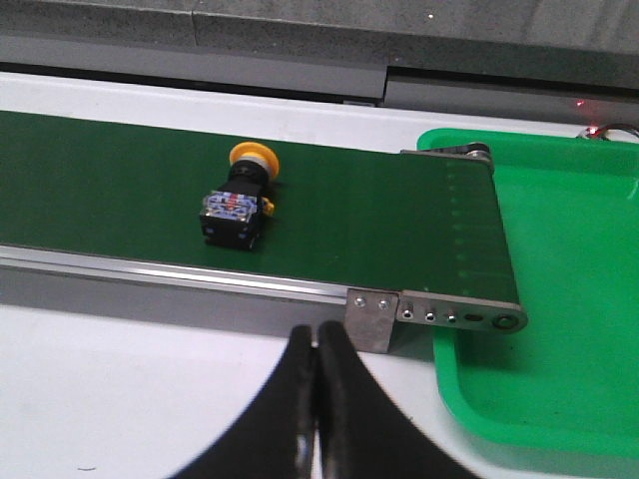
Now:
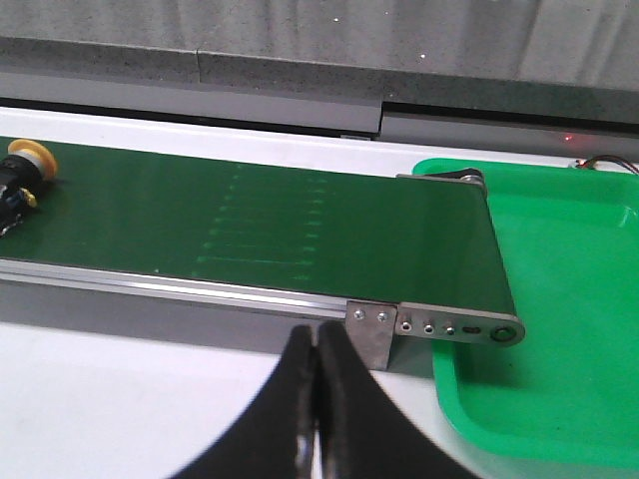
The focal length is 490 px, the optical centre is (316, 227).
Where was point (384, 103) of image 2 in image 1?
[390, 67]
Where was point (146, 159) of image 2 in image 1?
[141, 133]
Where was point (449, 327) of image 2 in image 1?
[451, 315]
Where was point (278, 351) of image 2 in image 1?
[278, 333]
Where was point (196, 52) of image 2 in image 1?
[191, 13]
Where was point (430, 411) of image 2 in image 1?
[430, 397]
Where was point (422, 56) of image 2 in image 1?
[430, 16]
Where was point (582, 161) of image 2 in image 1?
[593, 129]
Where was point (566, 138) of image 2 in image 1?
[579, 104]
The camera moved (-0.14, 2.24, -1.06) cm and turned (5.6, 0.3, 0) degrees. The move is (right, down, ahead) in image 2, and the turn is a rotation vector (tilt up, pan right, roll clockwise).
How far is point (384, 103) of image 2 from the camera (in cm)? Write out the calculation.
In image 1: (390, 67)
Lens distortion: small
Corrected for the turn = (390, 67) rotated by (-5.6, -0.3, 0) degrees = (385, 119)
Parallax in y = 119 - 103 = 16 px
Pixels from centre = 119 - 227 = -108 px
Depth = (focal length * move down - pixels from centre * move ahead) / parallax = (490 * 2.24 - (-108) * (-1.06)) / 16 = (1097.6 - 114.48) / 16 = 983.12 / 16 = 61.4 cm
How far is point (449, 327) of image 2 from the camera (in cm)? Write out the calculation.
In image 1: (451, 315)
Lens distortion: small
Corrected for the turn = (451, 315) rotated by (-5.6, -0.3, 0) degrees = (451, 365)
Parallax in y = 365 - 327 = 38 px
Pixels from centre = 365 - 227 = 138 px
Depth = (focal length * move down - pixels from centre * move ahead) / parallax = (490 * 2.24 - 138 * (-1.06)) / 38 = (1097.6 - (-146.28)) / 38 = 1243.88 / 38 = 32.7 cm
